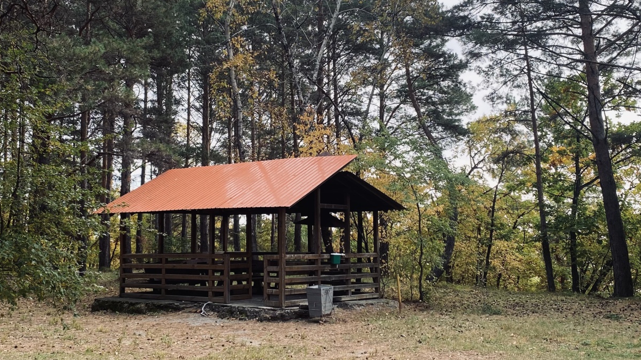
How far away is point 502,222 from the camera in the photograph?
91.5ft

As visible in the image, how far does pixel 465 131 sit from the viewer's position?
84.3ft

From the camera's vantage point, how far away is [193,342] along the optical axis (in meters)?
10.7

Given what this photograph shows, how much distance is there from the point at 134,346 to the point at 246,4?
51.3 ft

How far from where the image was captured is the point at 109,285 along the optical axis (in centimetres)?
1986

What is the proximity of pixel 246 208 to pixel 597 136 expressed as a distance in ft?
34.4

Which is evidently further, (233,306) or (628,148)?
(628,148)

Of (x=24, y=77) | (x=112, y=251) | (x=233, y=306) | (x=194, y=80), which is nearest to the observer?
(x=24, y=77)

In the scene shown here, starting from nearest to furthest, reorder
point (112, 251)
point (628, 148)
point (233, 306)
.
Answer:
point (233, 306)
point (628, 148)
point (112, 251)

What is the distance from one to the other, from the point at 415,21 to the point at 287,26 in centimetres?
489

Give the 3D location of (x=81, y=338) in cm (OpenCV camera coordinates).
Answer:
(-408, 270, 1102)

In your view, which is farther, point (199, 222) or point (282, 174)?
point (199, 222)

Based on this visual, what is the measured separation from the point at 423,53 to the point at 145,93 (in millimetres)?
12158

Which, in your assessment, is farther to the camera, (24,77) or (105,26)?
(105,26)

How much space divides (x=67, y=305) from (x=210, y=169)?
1119 cm

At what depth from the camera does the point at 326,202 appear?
17580mm

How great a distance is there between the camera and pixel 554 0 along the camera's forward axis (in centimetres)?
1599

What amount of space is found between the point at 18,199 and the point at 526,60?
1792 cm

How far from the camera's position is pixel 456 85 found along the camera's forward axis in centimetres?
2500

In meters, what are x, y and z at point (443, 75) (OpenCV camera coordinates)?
(4.70, -4.03, 24.73)

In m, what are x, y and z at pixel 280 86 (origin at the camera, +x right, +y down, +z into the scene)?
(-1.68, -3.91, 26.49)

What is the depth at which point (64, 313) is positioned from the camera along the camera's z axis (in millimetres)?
15374

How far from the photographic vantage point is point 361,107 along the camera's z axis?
26925 mm
